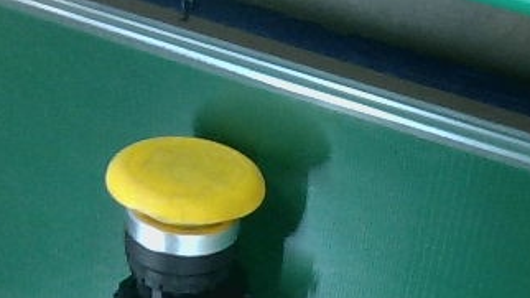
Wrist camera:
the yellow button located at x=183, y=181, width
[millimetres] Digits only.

40

